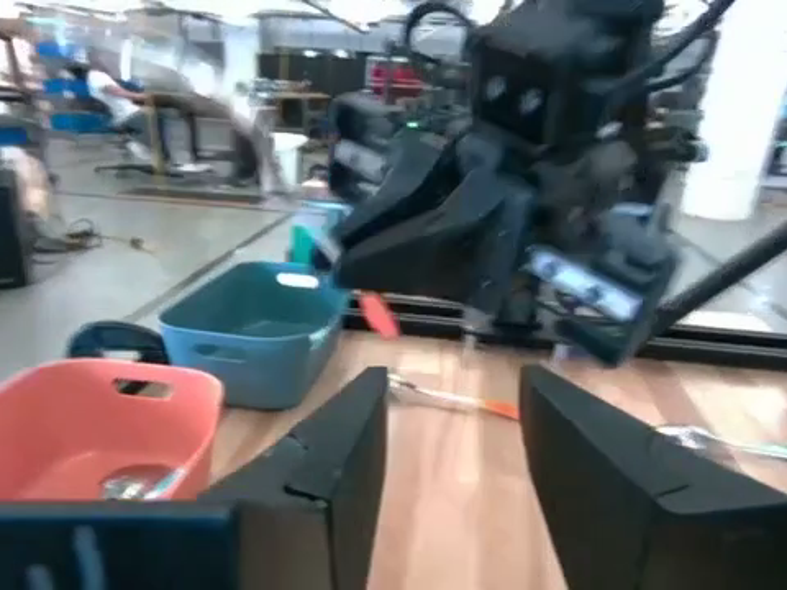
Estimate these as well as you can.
- left or right from the fingertips to the orange bin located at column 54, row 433: left
- the orange bin vertical misalignment, end effector frame: down 169 mm
- fingertips to the orange bin along approach axis: 233 mm
